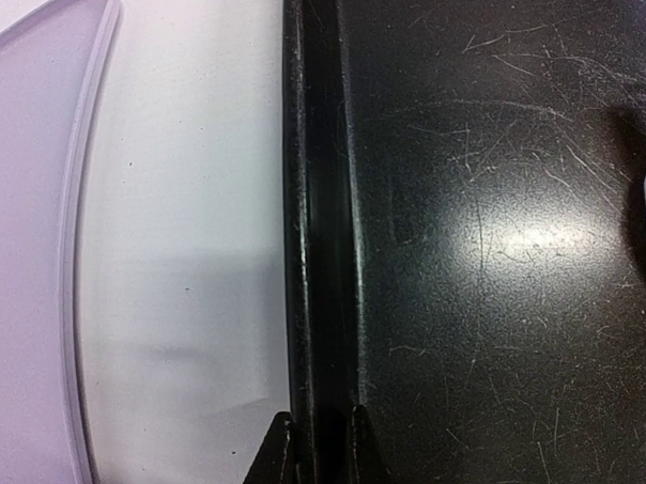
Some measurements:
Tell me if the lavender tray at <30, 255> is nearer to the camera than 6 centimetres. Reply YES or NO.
NO

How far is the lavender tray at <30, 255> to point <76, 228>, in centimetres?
approx. 3.4 centimetres

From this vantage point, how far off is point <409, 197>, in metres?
approx. 0.103 metres

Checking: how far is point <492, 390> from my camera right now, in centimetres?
approx. 9.4 centimetres

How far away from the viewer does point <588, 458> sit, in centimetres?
approx. 8.4 centimetres

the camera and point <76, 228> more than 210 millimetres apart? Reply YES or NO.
NO

